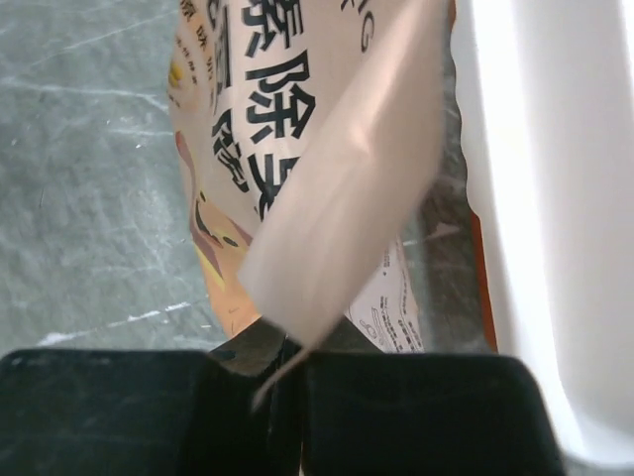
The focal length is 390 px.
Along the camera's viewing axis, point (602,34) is 15.8 centimetres out.
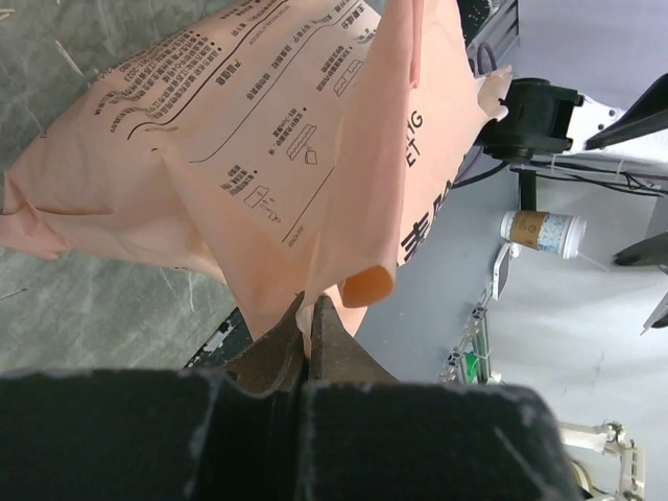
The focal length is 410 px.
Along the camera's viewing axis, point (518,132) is 42.2 centimetres out.
